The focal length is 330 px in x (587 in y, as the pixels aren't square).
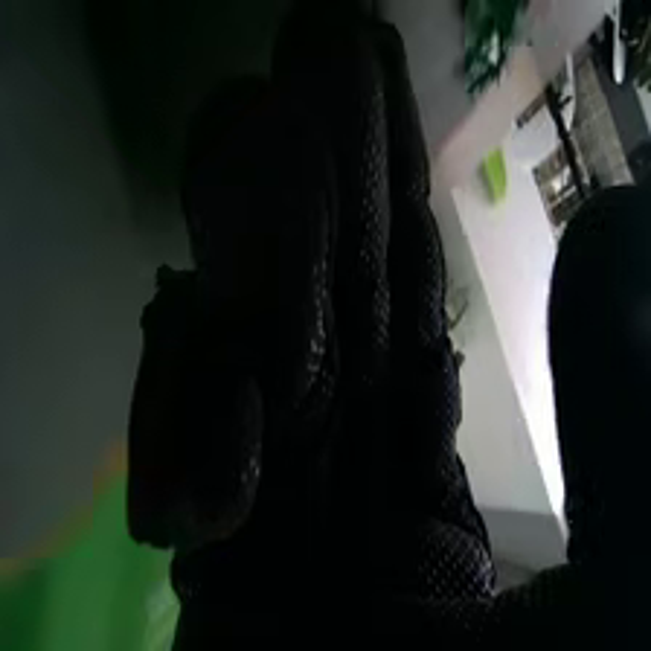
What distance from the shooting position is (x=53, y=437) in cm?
17.4
